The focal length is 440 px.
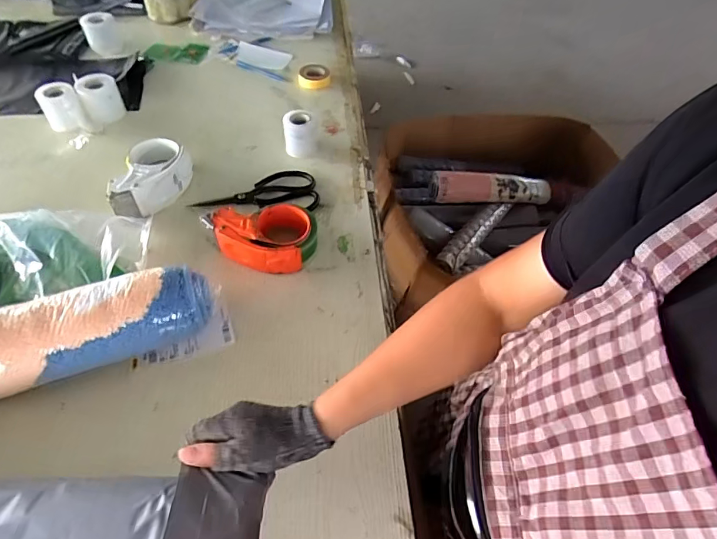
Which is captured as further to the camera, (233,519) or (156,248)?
(156,248)

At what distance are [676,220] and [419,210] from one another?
0.996 meters

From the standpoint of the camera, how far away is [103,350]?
516 millimetres

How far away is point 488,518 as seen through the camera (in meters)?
0.304

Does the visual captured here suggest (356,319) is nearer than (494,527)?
No

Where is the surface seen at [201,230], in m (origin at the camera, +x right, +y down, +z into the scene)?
(-0.245, -0.061, 0.689)

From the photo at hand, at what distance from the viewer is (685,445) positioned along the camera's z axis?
0.679 feet

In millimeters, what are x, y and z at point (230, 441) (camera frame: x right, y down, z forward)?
(-117, 155, 402)

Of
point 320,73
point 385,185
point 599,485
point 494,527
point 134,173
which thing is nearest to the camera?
point 599,485

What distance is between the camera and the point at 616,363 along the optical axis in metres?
0.244

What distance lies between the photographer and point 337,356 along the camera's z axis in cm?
58.8

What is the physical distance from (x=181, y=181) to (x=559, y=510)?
26.15 inches

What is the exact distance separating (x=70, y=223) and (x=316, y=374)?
40.5 centimetres

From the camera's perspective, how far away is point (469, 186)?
1175 mm

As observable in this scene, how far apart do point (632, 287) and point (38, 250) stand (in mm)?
681

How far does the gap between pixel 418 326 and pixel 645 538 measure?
0.239 metres

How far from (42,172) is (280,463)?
26.27 inches

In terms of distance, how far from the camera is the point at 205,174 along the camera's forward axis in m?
0.758

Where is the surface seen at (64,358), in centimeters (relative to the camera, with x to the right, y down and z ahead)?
(-33.1, 10.0, 49.9)

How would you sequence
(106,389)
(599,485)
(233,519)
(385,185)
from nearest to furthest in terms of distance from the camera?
(599,485)
(233,519)
(106,389)
(385,185)

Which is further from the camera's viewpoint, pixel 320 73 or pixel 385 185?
pixel 385 185

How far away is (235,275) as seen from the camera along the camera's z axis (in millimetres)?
643

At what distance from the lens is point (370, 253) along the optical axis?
2.250 ft
